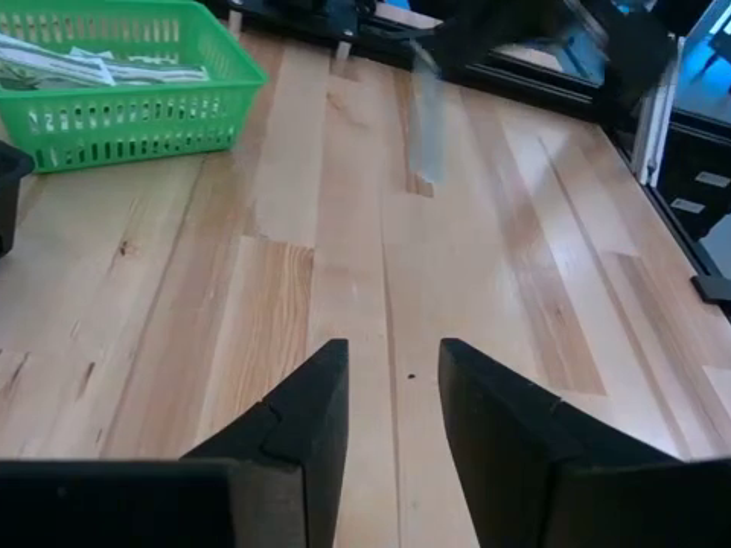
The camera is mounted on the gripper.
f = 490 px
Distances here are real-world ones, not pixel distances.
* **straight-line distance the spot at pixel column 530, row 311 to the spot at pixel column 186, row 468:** 31.1 centimetres
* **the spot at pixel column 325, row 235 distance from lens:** 31.4 centimetres
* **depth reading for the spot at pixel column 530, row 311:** 32.2 centimetres
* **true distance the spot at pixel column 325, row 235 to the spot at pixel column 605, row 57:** 18.1 centimetres
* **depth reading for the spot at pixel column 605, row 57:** 25.2 centimetres
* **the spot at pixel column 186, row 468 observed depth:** 3.4 centimetres
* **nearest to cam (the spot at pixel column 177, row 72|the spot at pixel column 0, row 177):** the spot at pixel column 0, row 177
